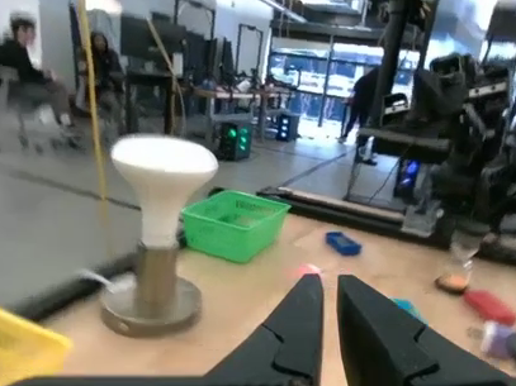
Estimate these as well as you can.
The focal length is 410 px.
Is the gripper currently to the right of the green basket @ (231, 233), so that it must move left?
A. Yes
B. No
A
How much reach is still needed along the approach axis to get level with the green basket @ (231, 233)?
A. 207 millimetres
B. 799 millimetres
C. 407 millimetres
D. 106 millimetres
C
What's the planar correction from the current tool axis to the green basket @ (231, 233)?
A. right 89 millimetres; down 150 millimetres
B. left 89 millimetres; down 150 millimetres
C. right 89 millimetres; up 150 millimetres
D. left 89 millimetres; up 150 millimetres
B
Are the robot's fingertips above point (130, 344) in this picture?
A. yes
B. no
A
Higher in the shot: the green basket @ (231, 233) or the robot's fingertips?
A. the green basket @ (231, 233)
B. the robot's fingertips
A
